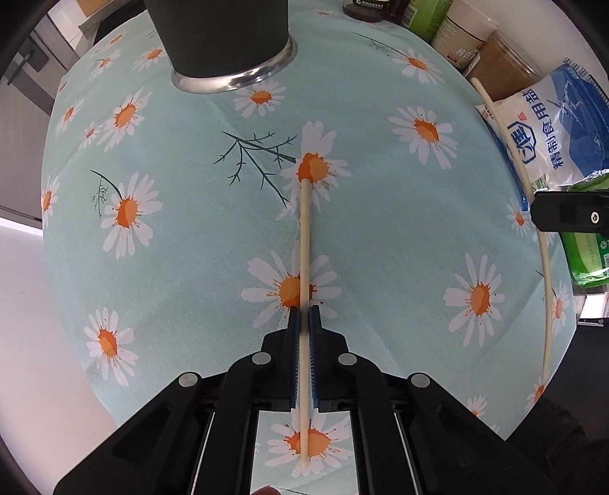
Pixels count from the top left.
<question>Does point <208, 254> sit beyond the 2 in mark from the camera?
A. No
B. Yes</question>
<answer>B</answer>
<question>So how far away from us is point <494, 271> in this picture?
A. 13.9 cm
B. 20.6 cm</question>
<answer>A</answer>
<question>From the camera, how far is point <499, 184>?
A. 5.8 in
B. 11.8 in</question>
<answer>A</answer>
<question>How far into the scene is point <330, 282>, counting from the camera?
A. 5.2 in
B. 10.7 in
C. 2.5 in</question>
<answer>A</answer>
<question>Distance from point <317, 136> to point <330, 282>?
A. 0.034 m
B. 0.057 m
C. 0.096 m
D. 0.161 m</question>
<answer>C</answer>
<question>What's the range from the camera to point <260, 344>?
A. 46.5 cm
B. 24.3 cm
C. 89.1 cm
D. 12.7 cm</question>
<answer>D</answer>
